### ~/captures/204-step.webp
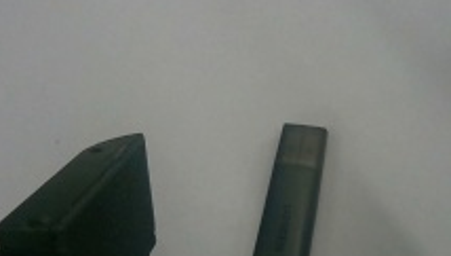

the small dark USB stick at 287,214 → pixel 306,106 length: 44 mm.
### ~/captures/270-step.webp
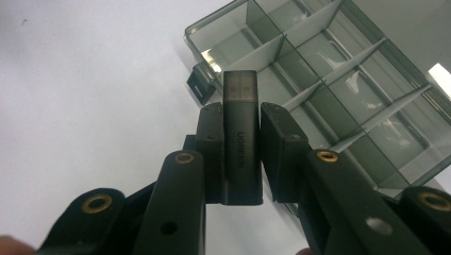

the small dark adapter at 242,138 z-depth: 94 mm.
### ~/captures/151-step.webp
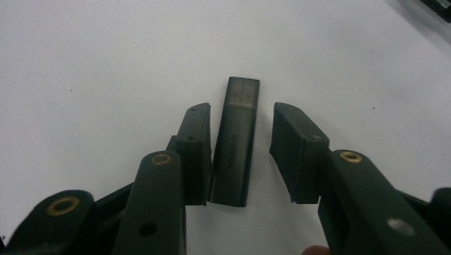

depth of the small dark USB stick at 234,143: 107 mm.
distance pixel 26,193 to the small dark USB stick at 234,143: 111 mm.
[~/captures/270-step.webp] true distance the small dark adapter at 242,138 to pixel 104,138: 165 mm.
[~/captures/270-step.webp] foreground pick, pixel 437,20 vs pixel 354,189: Pixel 354,189.
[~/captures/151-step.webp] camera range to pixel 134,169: 117 mm.
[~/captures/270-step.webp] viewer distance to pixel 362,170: 195 mm.
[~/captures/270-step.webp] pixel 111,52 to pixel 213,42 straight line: 104 mm.
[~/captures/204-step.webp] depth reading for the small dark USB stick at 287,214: 144 mm.
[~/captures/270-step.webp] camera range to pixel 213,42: 221 mm.
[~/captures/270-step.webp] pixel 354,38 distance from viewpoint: 222 mm.
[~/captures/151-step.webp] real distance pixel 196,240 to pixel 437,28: 162 mm.
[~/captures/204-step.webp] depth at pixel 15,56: 212 mm.
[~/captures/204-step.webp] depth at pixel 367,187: 150 mm.
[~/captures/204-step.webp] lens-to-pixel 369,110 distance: 161 mm.
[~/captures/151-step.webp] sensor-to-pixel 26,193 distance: 119 mm.
